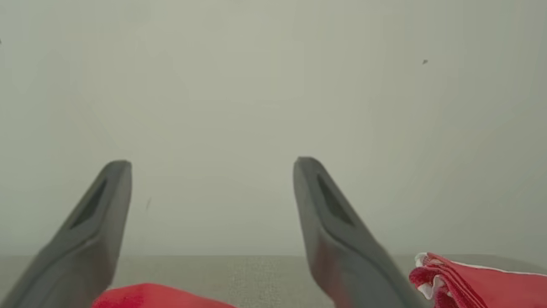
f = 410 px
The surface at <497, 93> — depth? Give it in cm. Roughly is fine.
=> ~58 centimeters
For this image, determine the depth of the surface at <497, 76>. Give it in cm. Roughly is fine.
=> ~57 centimeters
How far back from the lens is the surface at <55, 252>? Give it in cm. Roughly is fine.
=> ~7 centimeters
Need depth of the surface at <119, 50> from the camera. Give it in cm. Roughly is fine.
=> ~54 centimeters
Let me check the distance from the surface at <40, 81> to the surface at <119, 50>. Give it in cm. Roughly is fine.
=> ~12 centimeters
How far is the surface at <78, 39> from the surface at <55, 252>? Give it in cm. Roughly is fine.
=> ~54 centimeters
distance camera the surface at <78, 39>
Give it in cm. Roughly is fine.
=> ~53 centimeters
